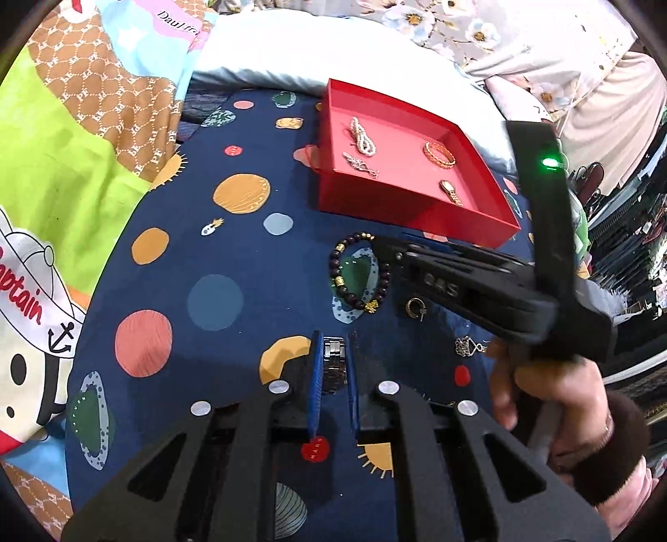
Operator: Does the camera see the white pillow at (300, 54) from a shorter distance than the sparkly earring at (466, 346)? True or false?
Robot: False.
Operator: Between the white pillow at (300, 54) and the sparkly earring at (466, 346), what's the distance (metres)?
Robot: That's roughly 0.537 metres.
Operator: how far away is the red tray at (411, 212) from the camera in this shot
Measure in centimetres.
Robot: Around 23.1 centimetres.
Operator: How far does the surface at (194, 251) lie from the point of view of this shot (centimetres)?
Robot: 17.6 centimetres.
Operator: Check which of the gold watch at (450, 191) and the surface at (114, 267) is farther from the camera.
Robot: The gold watch at (450, 191) is further.
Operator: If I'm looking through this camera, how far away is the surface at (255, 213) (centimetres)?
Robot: The surface at (255, 213) sits about 21.0 centimetres away.
